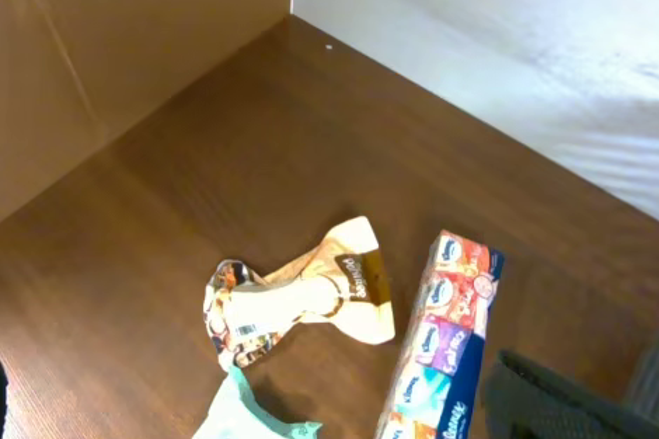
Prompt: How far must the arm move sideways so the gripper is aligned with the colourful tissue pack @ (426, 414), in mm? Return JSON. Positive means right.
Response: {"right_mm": 158}

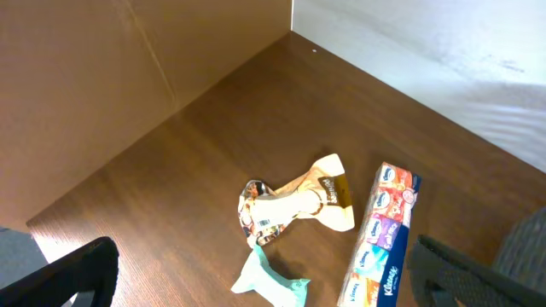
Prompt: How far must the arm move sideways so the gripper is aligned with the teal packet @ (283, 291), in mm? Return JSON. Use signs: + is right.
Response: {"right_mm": 16}

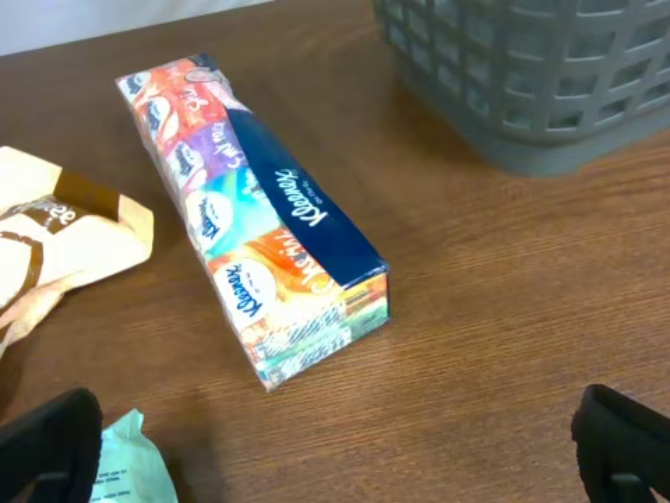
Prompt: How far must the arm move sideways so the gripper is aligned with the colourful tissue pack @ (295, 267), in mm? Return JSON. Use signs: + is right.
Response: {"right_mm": -26}

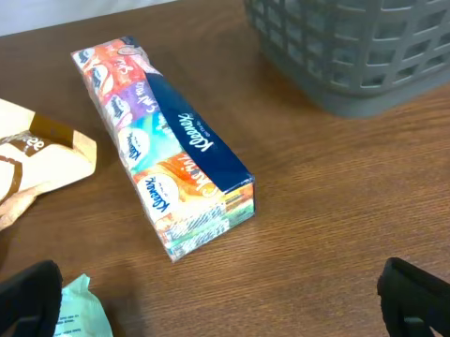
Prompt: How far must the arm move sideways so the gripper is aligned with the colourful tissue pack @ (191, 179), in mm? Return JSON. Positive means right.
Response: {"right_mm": -26}

